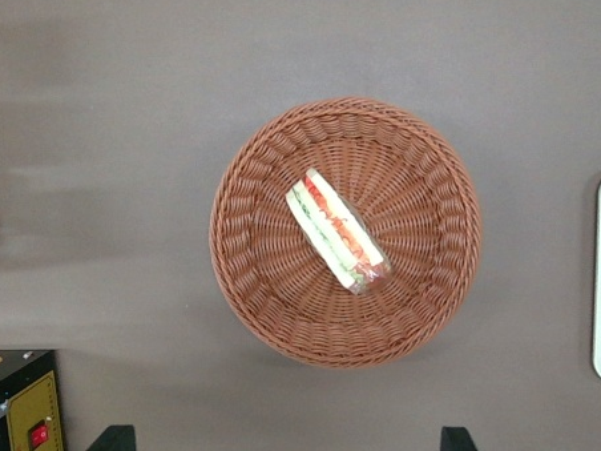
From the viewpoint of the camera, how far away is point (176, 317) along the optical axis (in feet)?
2.080

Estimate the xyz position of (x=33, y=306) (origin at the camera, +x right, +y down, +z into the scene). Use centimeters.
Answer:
(-32.7, 10.1, 64.6)

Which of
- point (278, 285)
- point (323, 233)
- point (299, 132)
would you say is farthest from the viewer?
point (278, 285)

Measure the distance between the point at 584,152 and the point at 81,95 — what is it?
0.583m

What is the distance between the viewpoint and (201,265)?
62.6 cm

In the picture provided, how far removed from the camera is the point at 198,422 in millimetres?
643

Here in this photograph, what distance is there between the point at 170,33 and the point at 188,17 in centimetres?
2.6

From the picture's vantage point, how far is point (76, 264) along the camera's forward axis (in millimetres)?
637

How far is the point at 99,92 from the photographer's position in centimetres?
61.9

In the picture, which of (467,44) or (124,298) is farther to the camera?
(124,298)

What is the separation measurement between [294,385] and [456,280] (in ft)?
0.785

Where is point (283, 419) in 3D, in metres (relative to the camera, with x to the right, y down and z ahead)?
(-0.021, 0.245, 0.635)

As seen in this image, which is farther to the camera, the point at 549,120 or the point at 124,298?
the point at 124,298

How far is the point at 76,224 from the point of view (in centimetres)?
63.3

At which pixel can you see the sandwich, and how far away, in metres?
(335, 232), 0.517 metres

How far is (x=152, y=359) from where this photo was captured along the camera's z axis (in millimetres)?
641

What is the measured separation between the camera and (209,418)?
2.105 ft

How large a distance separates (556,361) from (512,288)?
109 mm

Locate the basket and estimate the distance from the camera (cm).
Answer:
(261, 302), 59.6 cm
